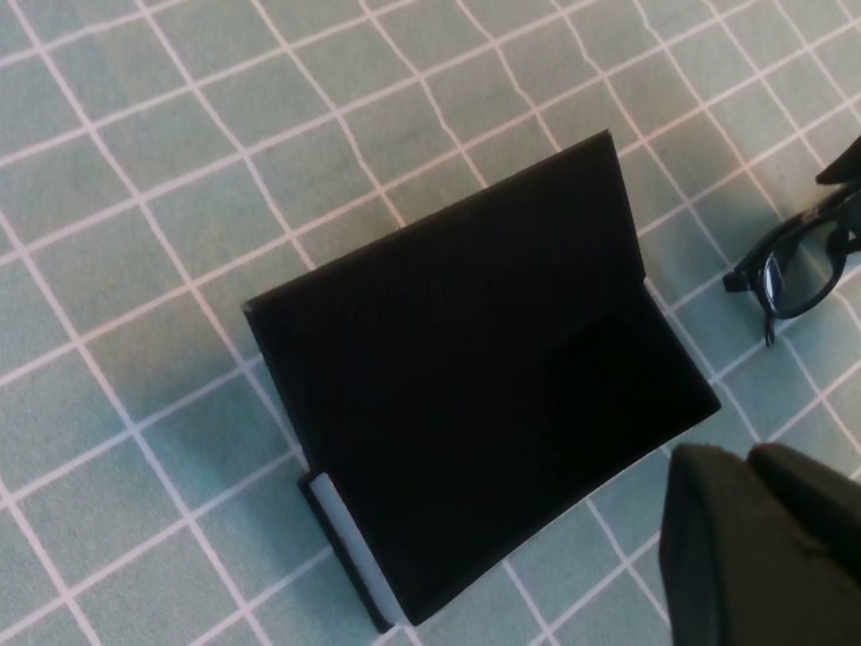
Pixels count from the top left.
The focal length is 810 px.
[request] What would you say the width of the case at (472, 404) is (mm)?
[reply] Looks like 167 mm.
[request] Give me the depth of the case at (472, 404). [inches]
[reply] I'd say 12.4 in.
